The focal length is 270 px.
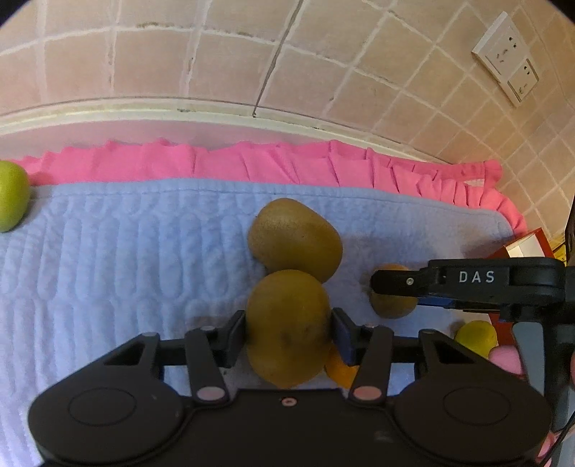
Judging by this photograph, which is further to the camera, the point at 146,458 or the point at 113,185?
the point at 113,185

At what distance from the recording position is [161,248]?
16.8 centimetres

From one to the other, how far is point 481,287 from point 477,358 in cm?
6.5

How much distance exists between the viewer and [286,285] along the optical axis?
13.6 cm

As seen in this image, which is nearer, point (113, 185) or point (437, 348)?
point (437, 348)

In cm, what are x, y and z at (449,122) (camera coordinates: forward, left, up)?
(30.3, -23.1, 18.3)

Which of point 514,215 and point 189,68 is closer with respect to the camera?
point 189,68

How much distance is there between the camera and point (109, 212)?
0.162 metres

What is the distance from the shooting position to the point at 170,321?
0.147 m

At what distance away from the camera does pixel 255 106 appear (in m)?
0.242

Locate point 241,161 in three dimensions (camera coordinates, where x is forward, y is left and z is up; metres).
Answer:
(0.241, 0.045, 0.084)

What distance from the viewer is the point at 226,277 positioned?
177 mm

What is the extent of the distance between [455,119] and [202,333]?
406mm

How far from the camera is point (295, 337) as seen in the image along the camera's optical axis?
123mm

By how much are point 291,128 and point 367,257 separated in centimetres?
15.7

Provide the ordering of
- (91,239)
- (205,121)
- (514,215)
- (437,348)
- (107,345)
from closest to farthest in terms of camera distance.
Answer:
(437,348), (107,345), (91,239), (205,121), (514,215)

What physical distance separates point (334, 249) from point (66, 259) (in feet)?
0.607

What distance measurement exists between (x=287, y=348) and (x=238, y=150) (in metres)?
0.201

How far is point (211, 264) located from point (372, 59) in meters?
0.247

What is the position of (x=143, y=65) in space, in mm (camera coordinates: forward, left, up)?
(164, 125, 159)

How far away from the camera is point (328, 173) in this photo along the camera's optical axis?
27.3cm

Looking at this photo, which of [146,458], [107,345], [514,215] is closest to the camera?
[146,458]

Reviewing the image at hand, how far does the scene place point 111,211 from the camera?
0.164 meters
